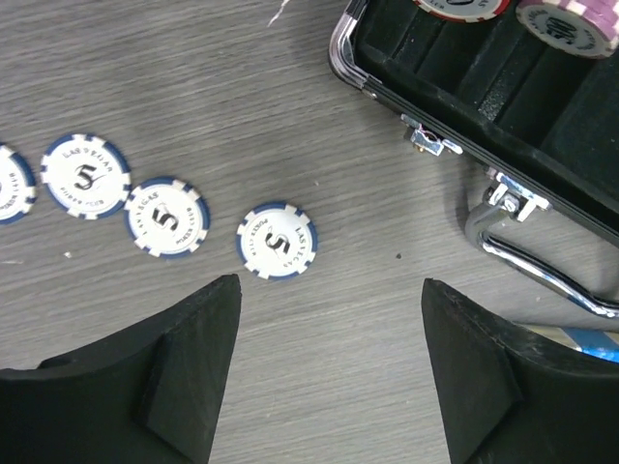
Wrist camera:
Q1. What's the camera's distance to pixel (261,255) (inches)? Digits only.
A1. 8.3

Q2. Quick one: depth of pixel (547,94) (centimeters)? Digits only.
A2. 17.2

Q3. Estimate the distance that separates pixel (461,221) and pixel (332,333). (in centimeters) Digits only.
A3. 9.0

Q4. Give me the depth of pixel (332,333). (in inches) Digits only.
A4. 8.9

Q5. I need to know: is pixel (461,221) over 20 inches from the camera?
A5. No

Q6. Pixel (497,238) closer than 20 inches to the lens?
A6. Yes

